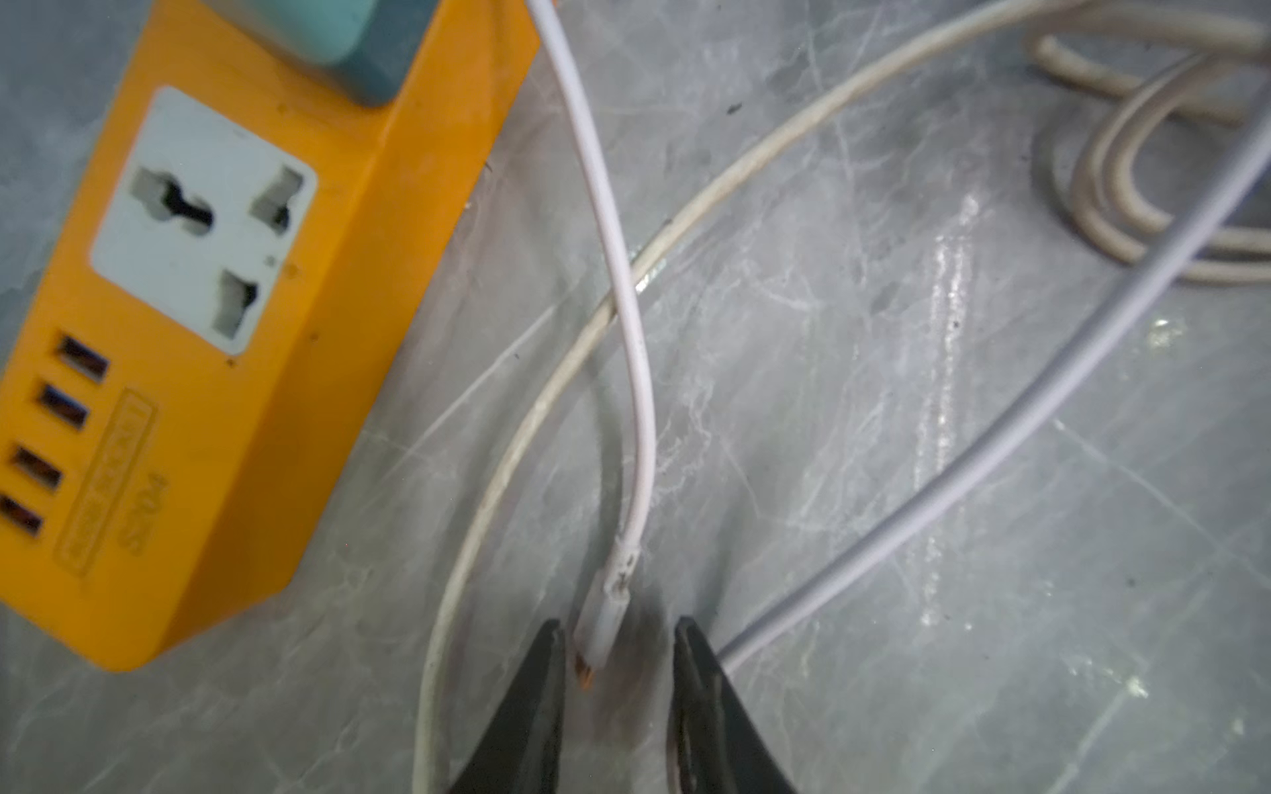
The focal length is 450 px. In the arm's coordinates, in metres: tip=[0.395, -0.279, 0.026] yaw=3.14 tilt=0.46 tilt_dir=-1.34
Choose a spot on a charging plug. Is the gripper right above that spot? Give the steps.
Charging plug: at (603, 620)
Spot straight below the gripper: (625, 630)
Offset right in the image ≈ -0.005 m
Offset up in the image ≈ 0.003 m
Image right, in the arm's axes = (cos(yaw), sin(yaw)) = (cos(3.14), sin(3.14)) = (-1.000, 0.002)
Image up, in the arm's axes = (-sin(yaw), cos(yaw)) = (-0.002, -1.000)
Move = offset right × image right + offset up × image up = -0.005 × (-1.000, 0.002) + 0.003 × (-0.002, -1.000) = (0.005, -0.003) m
Goal = tip + move = (0.395, -0.279) + (0.005, -0.003) = (0.400, -0.282) m
Length of the move = √(0.005² + (-0.003)²) = 0.006 m
Lined up (within 0.02 m)? 0.006 < 0.02, so yes
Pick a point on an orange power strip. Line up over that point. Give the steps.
Orange power strip: at (207, 426)
Spot straight below the gripper: (625, 630)
Offset right in the image ≈ -0.072 m
Offset up in the image ≈ 0.045 m
Image right, in the arm's axes = (cos(yaw), sin(yaw)) = (cos(3.14), sin(3.14)) = (-1.000, 0.002)
Image up, in the arm's axes = (-sin(yaw), cos(yaw)) = (-0.002, -1.000)
Move = offset right × image right + offset up × image up = -0.072 × (-1.000, 0.002) + 0.045 × (-0.002, -1.000) = (0.072, -0.045) m
Goal = tip + move = (0.395, -0.279) + (0.072, -0.045) = (0.467, -0.324) m
Length of the move = √(0.072² + (-0.045)²) = 0.085 m
Lined up to begin with (within 0.02 m)? 0.085 ≥ 0.02, so no
